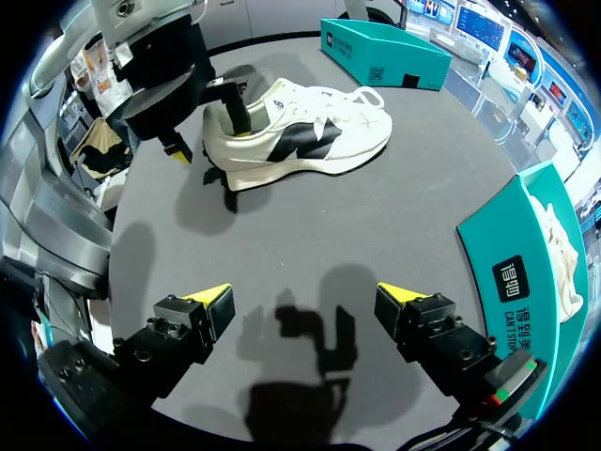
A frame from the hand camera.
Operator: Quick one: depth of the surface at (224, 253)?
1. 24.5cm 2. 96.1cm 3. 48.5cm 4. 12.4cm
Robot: 1
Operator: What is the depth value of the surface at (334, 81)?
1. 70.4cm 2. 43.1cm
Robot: 2
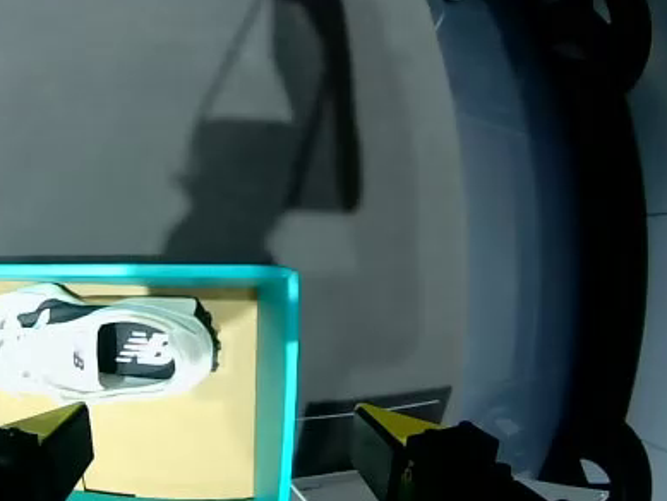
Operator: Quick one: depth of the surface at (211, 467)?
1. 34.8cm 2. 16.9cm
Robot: 1
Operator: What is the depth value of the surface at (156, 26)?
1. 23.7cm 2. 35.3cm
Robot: 2
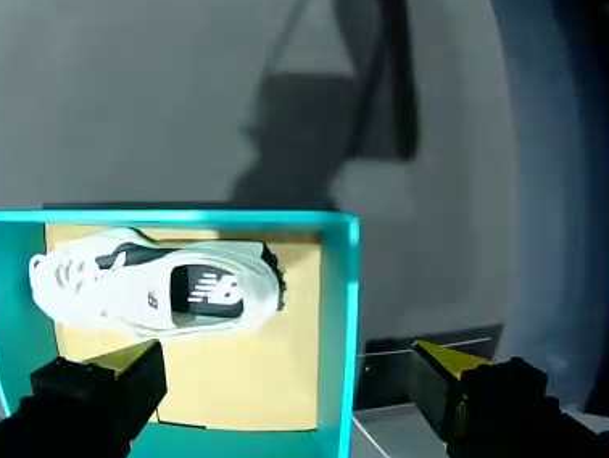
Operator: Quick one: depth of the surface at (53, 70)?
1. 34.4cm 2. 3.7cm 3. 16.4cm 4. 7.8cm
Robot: 1
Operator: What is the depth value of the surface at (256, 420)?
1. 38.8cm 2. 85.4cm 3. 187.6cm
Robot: 1
